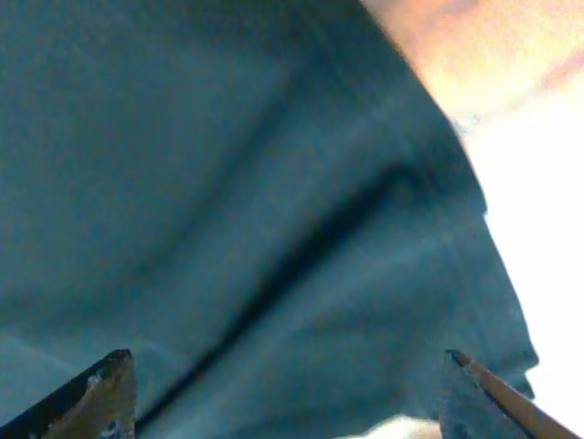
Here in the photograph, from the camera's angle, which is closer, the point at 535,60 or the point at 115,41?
the point at 535,60

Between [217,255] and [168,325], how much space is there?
0.048 metres

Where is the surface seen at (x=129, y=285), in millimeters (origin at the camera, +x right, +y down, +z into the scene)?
(-80, 32, 224)

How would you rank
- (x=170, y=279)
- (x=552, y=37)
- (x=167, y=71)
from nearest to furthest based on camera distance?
(x=552, y=37), (x=167, y=71), (x=170, y=279)

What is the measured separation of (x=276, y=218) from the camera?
0.196 meters

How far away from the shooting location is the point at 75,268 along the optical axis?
0.229 m

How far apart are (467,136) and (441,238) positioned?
4.1 cm

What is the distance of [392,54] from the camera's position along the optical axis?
0.548 ft

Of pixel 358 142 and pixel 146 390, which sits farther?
pixel 146 390

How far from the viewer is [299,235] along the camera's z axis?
0.197 metres

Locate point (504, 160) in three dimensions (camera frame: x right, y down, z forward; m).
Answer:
(0.079, -0.022, 0.171)

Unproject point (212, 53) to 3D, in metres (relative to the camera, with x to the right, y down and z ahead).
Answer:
(-0.031, -0.066, 0.181)

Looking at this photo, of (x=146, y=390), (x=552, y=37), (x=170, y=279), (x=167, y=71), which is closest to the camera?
(x=552, y=37)

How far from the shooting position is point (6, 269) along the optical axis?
0.788 feet

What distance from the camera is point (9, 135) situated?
0.701 feet

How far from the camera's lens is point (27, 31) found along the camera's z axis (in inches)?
7.68

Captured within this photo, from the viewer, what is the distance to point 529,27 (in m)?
0.156

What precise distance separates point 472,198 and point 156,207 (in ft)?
0.443

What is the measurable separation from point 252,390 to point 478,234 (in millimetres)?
133

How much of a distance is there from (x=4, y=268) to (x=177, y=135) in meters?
0.129

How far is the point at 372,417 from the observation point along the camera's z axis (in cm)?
22.1

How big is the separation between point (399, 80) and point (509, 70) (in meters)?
0.038

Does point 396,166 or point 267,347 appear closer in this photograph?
point 396,166
